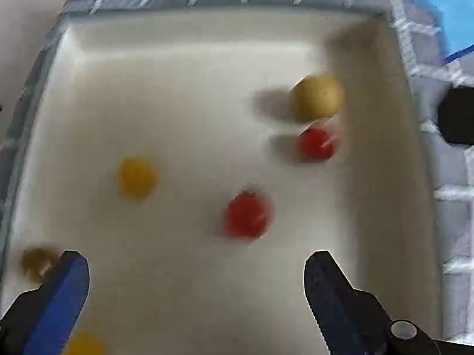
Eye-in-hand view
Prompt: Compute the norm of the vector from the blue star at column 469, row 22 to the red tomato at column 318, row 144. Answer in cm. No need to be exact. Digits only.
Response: 20

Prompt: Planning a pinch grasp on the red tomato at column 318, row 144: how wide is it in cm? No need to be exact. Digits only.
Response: 2

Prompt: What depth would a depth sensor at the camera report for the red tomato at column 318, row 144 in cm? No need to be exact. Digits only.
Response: 18

